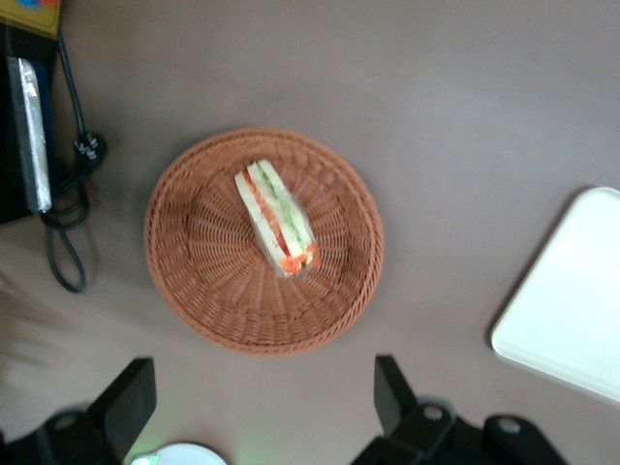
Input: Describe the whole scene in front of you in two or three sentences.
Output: A round woven basket sits on a plain greyish surface with a wedge-shaped sandwich in it. A white object with rounded corners is partly in view on the right, and a dark object with a black cable is at the upper left. My two black gripper fingers show along the bottom edge, with part of a round white object between them.
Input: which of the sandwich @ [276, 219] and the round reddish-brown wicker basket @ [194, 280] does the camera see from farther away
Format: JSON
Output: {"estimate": "round reddish-brown wicker basket"}
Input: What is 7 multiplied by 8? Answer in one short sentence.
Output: Seven multiplied by eight is 56.
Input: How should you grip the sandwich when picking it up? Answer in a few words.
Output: Gently, without squashing it.
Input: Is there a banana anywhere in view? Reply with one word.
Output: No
